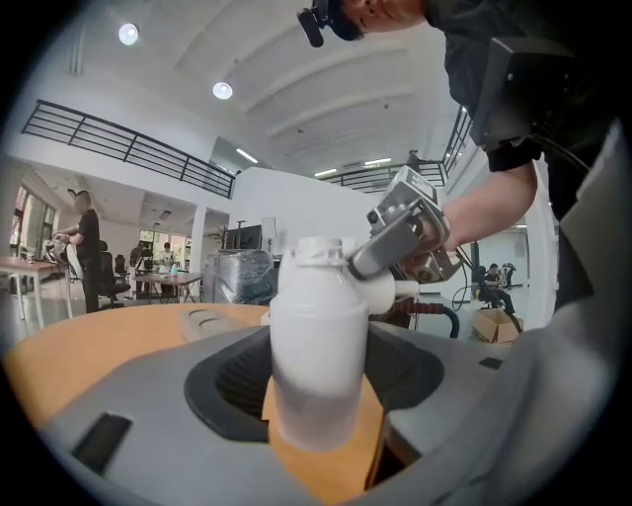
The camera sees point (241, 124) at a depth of 454.2 centimetres.
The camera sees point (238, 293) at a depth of 130.3 centimetres.
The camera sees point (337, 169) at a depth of 767.3 centimetres.
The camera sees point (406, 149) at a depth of 560.9 centimetres.
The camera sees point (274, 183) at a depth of 372.1 centimetres.
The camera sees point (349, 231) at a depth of 271.9 centimetres.
